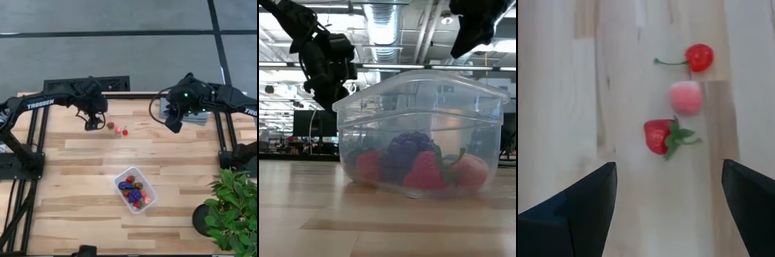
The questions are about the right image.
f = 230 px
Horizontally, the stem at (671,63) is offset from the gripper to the right.
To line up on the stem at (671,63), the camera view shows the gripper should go up.
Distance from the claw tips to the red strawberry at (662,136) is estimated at three inches.
